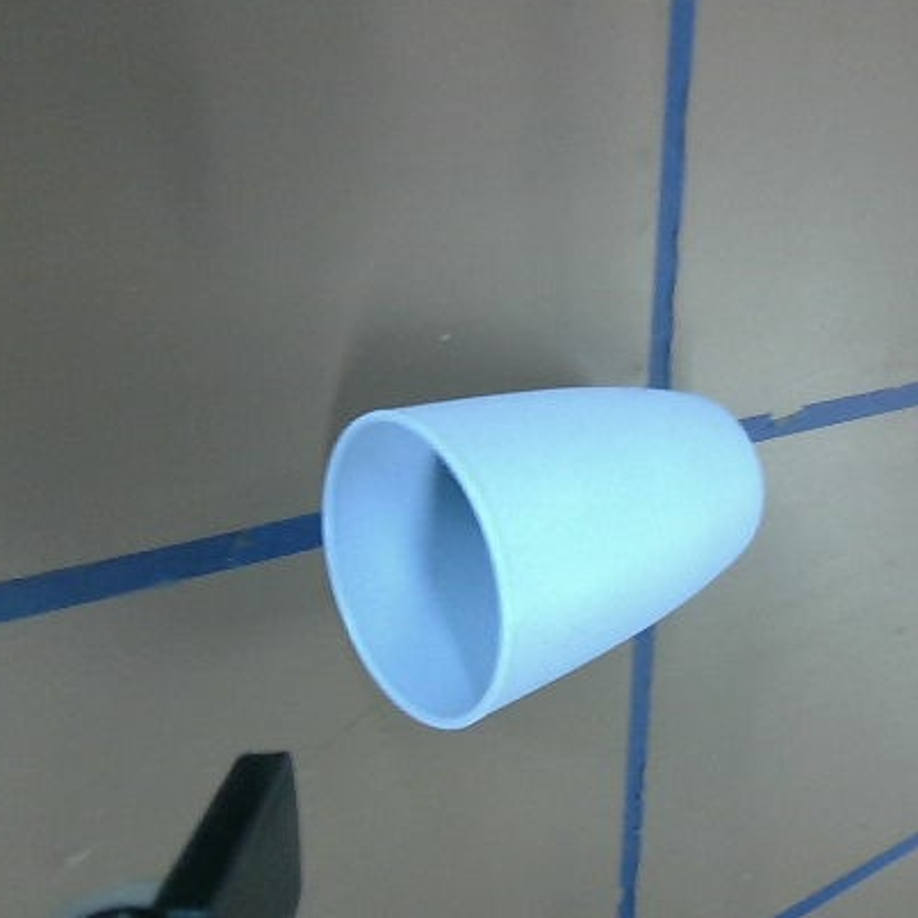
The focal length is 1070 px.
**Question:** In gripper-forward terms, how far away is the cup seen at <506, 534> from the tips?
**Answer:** Approx. 7.6 centimeters.

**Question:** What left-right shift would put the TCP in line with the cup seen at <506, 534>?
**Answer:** Left 2.0 centimeters.

